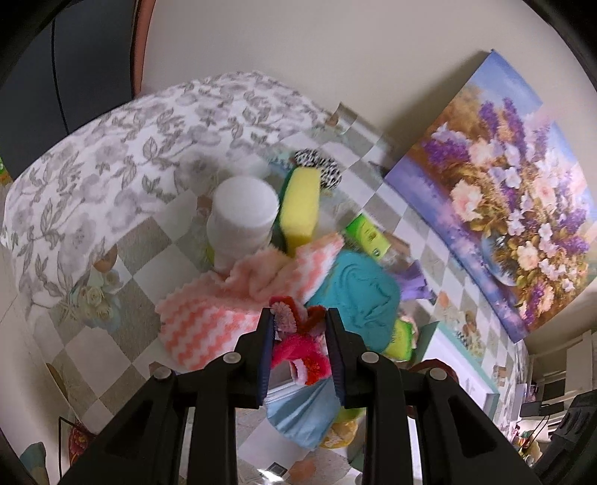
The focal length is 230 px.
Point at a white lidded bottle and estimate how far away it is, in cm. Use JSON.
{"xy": [243, 220], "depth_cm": 15.7}
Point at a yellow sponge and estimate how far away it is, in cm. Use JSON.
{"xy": [300, 208], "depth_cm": 19.5}
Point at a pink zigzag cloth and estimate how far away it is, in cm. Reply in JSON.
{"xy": [209, 320], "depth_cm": 19.8}
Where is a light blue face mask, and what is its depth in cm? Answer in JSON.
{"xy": [302, 414], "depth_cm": 17.2}
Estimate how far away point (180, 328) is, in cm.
18.6
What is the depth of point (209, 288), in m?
0.203
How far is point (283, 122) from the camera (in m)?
0.398
